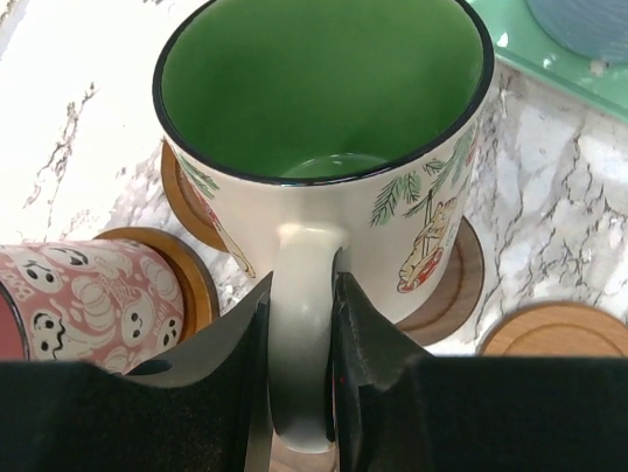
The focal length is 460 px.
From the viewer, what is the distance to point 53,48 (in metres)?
0.312

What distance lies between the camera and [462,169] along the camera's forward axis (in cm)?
13.1

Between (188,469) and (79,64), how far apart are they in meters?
0.318

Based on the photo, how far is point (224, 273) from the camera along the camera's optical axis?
0.941 ft

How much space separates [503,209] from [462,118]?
14.8cm

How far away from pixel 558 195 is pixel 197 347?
0.221m

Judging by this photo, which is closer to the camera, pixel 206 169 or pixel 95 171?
pixel 206 169

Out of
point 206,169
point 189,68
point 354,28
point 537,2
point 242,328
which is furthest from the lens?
point 537,2

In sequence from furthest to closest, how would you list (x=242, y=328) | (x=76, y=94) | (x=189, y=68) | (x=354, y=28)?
1. (x=76, y=94)
2. (x=354, y=28)
3. (x=189, y=68)
4. (x=242, y=328)

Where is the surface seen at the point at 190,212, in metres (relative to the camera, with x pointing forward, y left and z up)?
(0.280, 0.074, 0.015)

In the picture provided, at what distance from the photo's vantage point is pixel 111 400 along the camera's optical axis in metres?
0.042

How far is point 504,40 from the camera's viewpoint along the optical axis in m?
0.240

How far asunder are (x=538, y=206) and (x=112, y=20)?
0.290m

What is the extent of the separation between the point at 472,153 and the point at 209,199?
0.079 metres

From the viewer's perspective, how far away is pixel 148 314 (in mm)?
241

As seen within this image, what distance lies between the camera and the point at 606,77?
22.9cm

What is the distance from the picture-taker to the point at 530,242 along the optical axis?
244 millimetres

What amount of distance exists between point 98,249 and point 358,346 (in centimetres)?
19.6

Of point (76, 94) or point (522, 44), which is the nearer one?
point (522, 44)

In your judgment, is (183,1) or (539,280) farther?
(183,1)

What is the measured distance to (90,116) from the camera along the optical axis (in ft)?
1.006

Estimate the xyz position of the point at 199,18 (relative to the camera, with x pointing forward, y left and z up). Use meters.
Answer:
(0.152, 0.039, 0.073)

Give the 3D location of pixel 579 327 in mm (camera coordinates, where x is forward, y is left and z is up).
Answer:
(234, -139, -48)
